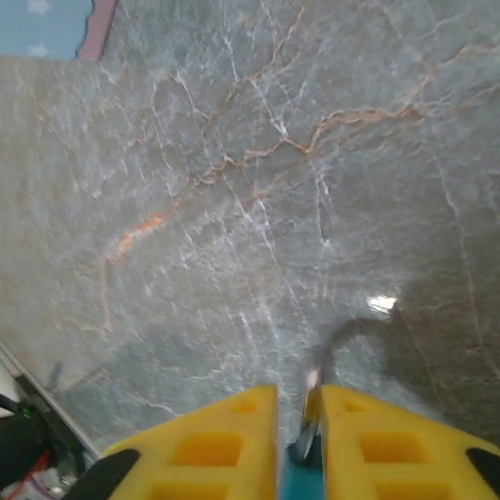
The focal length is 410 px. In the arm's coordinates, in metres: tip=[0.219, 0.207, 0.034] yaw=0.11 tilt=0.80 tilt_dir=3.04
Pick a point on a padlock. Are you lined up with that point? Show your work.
Padlock: at (297, 482)
Where the gripper would land if lowered straight down: (355, 369)
Offset right in the picture ≈ 0.000 m
Offset up in the picture ≈ -0.022 m
Picture right, in the arm's axes = (cos(yaw), sin(yaw)) = (cos(0.11), sin(0.11)) = (0.994, 0.110)
Picture up, in the arm's axes = (-sin(yaw), cos(yaw)) = (-0.110, 0.994)
Move = offset right × picture right + offset up × picture up = 0.000 × (0.994, 0.110) + (-0.022) × (-0.110, 0.994) = (0.002, -0.022) m
Goal = tip + move = (0.219, 0.207) + (0.002, -0.022) = (0.221, 0.185) m
Distance to move = √(0.002² + (-0.022)²) = 0.022 m
Lined up (within 0.02 m)? 0.022 ≥ 0.02, so no
